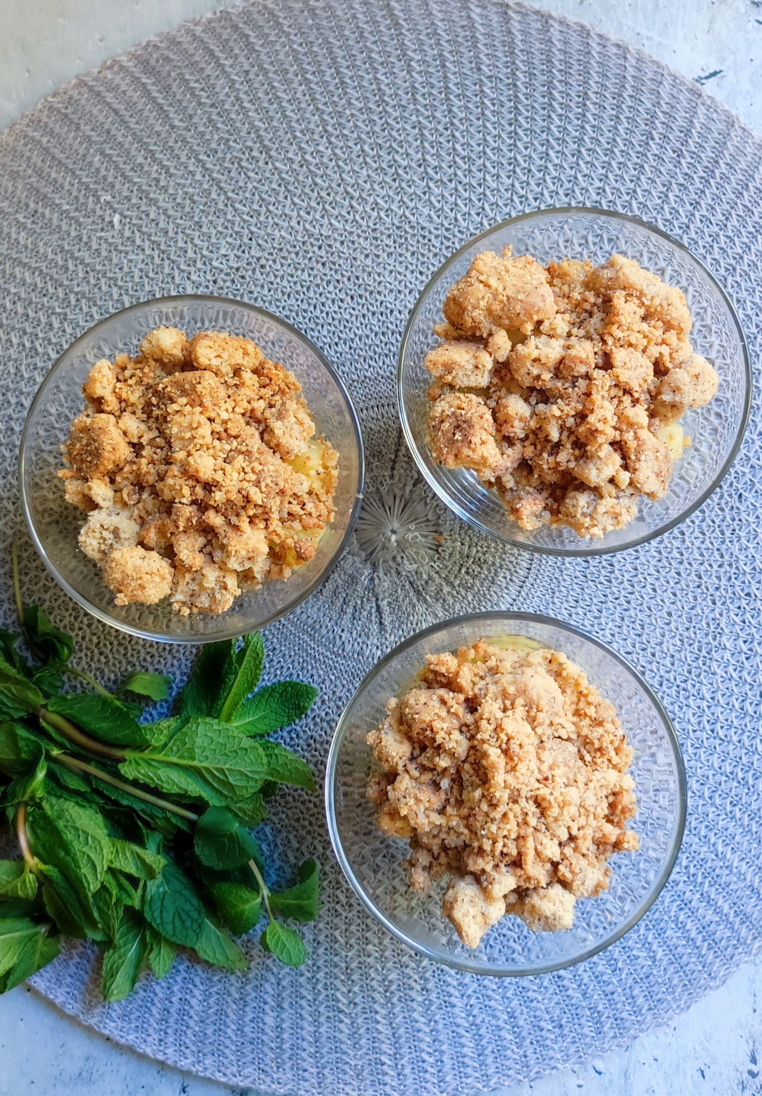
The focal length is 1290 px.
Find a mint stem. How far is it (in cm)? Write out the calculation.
Location: (125, 786)
Endpoints: (55, 755), (197, 820)
Apparent size = √((197 − 55)² + (820 − 755)²) = 156 px
Real size ≈ 5.2 cm
Depth = focal length × real size / apparent size = 1290 × 5.2 / 156 = 43.0 cm
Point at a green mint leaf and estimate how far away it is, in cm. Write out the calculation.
Location: (202, 763)
Endpoints: (122, 763), (268, 765)
Apparent size = √((268 − 122)² + (765 − 763)²) = 146 px
Real size ≈ 4.7 cm
Depth = focal length × real size / apparent size = 1290 × 4.7 / 146 = 41.5 cm
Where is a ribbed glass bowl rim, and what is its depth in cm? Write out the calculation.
Location: (486, 966)
Endpoints: (430, 627), (578, 962)
Apparent size = √((578 − 430)² + (962 − 627)²) = 366 px
Real size ≈ 11.9 cm
Depth = focal length × real size / apparent size = 1290 × 11.9 / 366 = 41.9 cm
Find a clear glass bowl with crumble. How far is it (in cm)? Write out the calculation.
Location: (391, 853)
Endpoints: (325, 807), (684, 797)
Apparent size = √((684 − 325)² + (807 − 797)²) = 359 px
Real size ≈ 11.7 cm
Depth = focal length × real size / apparent size = 1290 × 11.7 / 359 = 42.0 cm
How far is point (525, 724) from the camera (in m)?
0.385
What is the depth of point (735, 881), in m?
0.456
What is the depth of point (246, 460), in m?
0.389
